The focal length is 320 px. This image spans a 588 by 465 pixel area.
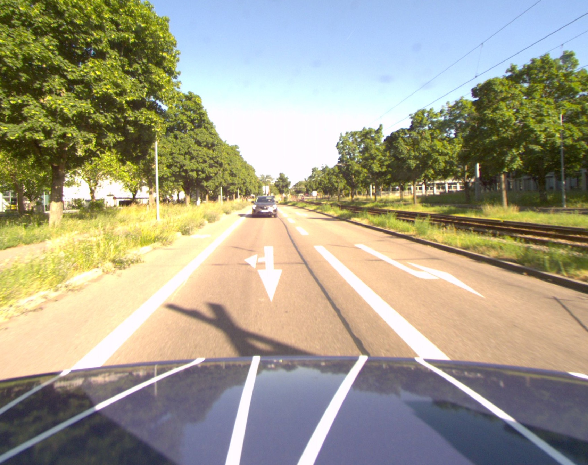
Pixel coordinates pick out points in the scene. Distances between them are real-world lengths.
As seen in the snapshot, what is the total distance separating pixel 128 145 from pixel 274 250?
916 cm

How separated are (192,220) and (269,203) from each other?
9590mm

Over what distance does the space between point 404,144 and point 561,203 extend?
14222 mm

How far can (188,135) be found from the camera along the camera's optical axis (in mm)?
31696

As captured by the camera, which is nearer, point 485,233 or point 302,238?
point 302,238

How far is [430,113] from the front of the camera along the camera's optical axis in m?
30.1

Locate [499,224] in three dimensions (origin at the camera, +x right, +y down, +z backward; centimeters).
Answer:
(1004, -51, -1724)

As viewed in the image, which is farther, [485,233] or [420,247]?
[485,233]

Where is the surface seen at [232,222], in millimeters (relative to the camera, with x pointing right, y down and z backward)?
(-3988, -666, -19574)

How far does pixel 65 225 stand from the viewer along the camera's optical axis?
12.1 m

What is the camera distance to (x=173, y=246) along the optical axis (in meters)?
9.84

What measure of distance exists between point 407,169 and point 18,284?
30.5 meters

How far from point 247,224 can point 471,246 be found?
37.6 feet

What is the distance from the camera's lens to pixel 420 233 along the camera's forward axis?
1082cm

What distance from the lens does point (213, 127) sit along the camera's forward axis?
110ft

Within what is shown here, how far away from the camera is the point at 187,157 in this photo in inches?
1239

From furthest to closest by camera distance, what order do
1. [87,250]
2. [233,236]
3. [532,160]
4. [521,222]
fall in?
1. [532,160]
2. [521,222]
3. [233,236]
4. [87,250]

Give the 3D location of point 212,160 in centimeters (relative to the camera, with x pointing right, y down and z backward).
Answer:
(-910, -780, -3277)

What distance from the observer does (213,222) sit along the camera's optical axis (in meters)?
17.9

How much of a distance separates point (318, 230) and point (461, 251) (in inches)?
262

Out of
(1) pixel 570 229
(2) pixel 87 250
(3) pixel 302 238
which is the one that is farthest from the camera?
(1) pixel 570 229

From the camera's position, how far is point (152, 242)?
883 cm
